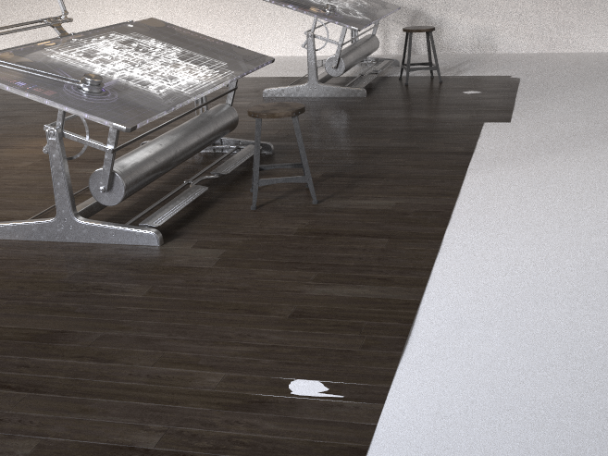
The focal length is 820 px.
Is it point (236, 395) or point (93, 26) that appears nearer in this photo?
point (236, 395)

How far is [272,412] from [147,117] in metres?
1.81

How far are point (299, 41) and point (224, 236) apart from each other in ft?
20.9

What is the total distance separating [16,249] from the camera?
164 inches

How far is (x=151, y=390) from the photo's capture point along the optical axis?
276 cm

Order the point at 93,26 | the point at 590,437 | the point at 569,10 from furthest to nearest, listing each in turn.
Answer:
the point at 93,26, the point at 569,10, the point at 590,437

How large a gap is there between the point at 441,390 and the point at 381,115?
4.20 metres

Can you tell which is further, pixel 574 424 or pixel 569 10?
pixel 569 10

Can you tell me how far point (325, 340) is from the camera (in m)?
3.00

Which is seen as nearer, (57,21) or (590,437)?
(590,437)

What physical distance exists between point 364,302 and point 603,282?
99 cm

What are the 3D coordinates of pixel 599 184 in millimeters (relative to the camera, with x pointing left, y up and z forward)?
(-1663, 244, 4506)

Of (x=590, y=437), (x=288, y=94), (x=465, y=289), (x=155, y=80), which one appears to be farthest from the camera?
(x=288, y=94)

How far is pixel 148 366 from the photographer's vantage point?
2918 mm

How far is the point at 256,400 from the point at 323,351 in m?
0.37

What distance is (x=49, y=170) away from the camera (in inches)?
218

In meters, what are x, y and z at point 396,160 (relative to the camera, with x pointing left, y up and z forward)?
(-0.60, 0.44, 5.25)

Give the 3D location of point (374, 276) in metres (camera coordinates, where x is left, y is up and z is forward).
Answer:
(-0.30, -0.21, 3.52)

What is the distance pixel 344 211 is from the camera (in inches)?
171

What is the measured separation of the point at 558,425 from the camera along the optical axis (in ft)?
7.84

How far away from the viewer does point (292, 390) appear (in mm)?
2696

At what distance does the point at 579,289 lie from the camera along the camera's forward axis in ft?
10.7

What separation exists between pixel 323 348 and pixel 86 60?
7.66ft
